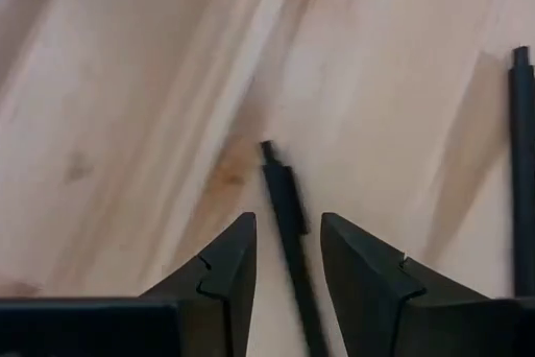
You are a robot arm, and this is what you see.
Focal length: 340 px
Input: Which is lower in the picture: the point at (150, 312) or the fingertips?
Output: the point at (150, 312)
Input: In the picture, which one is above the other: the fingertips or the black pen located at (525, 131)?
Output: the black pen located at (525, 131)
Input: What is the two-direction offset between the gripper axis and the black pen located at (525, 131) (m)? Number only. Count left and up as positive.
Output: [-0.109, 0.021]
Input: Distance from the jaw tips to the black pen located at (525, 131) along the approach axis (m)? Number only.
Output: 0.054
